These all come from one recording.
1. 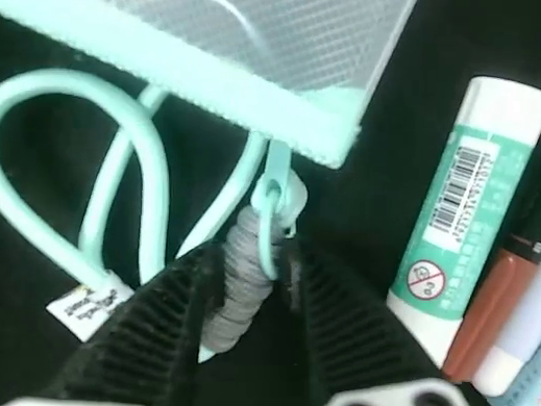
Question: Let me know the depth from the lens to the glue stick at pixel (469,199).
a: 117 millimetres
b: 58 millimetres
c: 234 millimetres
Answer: a

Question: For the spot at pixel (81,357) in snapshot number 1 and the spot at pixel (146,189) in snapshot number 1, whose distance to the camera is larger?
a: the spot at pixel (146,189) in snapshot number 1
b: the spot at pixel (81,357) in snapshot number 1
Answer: a

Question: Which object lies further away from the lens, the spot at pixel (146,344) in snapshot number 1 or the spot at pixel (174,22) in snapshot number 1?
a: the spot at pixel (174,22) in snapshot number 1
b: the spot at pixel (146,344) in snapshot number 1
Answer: a

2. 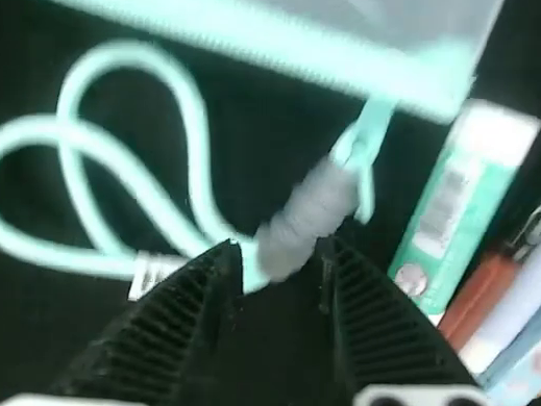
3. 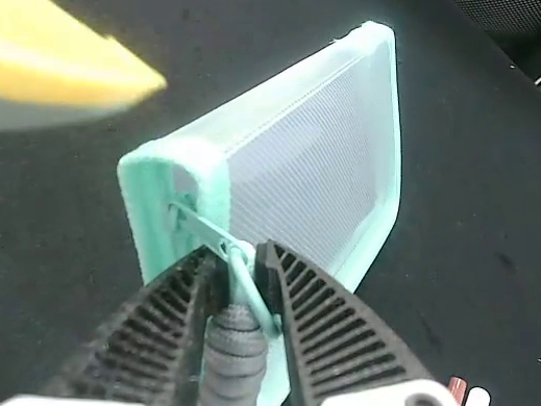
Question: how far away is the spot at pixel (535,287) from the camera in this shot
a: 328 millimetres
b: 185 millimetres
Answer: a

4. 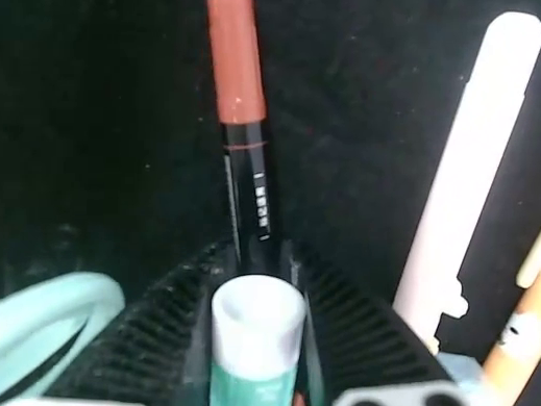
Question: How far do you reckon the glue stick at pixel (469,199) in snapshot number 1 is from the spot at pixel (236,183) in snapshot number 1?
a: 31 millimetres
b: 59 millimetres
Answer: b

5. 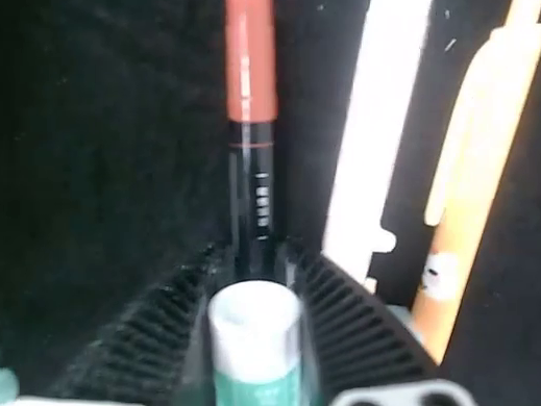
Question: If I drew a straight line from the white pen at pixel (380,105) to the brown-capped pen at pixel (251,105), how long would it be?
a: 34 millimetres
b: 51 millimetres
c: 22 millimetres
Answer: a

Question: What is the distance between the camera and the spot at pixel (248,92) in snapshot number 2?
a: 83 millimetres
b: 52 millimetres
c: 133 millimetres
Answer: c

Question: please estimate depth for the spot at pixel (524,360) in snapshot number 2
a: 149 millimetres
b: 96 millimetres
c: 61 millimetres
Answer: a

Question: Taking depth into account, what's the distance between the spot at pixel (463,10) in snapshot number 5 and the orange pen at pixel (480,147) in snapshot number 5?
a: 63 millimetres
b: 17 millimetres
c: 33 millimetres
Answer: c

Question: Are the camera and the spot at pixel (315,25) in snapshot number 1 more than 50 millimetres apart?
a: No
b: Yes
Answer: b

